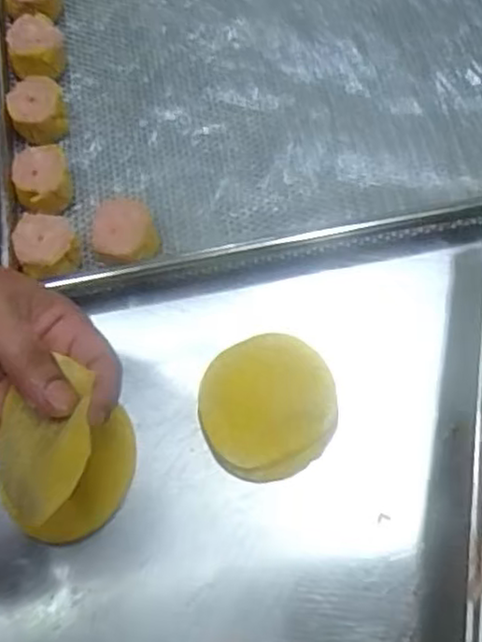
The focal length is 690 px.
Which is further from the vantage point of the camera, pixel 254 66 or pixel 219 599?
pixel 254 66

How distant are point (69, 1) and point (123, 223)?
20.5cm

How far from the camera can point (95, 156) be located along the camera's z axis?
45.8 cm

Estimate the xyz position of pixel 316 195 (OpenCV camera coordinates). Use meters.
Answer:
(0.048, -0.081, 0.438)

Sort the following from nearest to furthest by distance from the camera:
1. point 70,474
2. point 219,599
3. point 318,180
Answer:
point 70,474, point 219,599, point 318,180

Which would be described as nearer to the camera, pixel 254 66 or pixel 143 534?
pixel 143 534

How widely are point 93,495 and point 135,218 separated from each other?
159mm

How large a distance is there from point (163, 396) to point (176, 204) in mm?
124

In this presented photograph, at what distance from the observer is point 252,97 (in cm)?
46.5

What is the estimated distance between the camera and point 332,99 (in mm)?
458

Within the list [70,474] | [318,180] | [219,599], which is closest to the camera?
[70,474]

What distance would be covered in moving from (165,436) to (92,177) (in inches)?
6.98

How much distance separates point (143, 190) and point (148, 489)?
187 millimetres

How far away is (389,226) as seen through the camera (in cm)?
41.6

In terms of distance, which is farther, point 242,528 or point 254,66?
point 254,66

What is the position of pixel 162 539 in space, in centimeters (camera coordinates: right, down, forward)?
(-4.5, 12.3, 40.6)

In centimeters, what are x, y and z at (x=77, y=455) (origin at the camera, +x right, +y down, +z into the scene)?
(-6.6, 5.4, 28.7)

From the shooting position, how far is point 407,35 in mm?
467

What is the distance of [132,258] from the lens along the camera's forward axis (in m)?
0.41

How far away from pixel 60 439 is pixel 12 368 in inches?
1.45

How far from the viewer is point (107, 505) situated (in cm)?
38.3

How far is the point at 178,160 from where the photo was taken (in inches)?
17.88

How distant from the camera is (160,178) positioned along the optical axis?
17.79 inches
